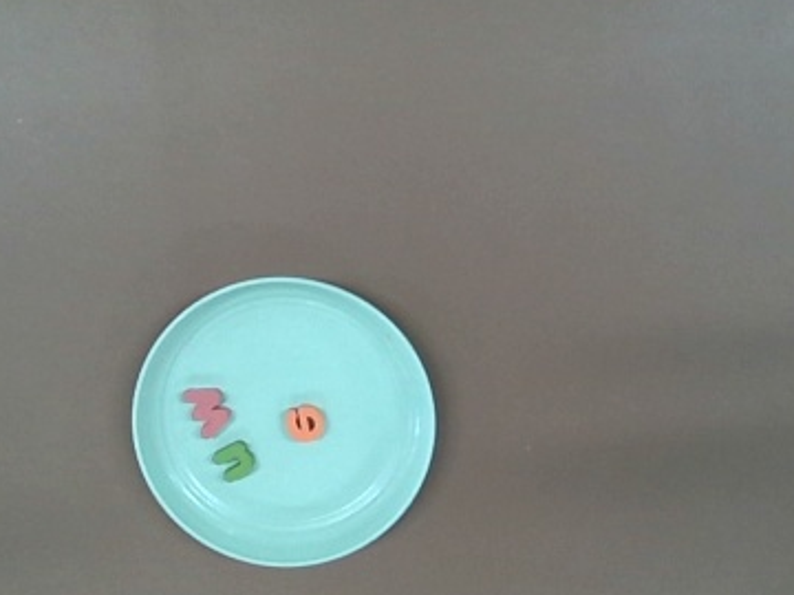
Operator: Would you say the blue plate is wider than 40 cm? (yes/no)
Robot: No
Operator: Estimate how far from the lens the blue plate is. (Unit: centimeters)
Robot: 56.5 cm
